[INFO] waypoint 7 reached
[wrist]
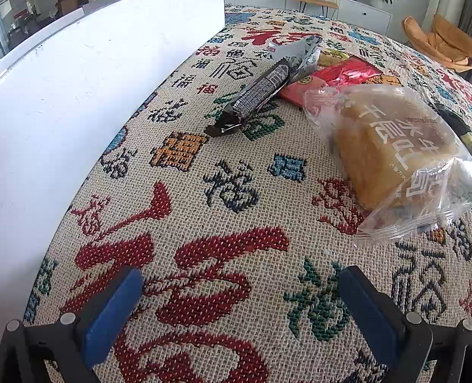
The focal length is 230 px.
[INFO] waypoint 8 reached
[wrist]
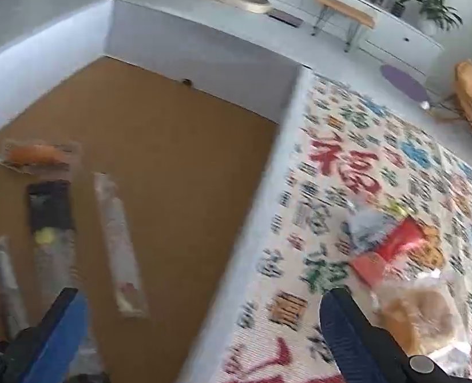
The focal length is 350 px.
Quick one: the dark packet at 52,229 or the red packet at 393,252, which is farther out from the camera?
the red packet
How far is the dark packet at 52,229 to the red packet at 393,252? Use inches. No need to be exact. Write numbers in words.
thirteen inches
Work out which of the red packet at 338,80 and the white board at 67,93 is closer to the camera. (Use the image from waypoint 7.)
the white board
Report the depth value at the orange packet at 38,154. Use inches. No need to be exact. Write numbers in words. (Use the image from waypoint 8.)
twelve inches
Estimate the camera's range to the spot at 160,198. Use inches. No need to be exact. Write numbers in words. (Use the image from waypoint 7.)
five inches
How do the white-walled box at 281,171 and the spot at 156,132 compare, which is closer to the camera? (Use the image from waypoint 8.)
the white-walled box at 281,171
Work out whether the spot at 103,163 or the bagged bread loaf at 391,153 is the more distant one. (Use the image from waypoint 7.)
the spot at 103,163
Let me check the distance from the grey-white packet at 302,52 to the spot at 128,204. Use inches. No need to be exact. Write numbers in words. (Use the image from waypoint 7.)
eight inches
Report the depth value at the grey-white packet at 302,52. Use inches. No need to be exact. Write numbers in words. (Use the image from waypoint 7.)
seven inches
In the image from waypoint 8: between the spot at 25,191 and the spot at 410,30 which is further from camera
the spot at 410,30
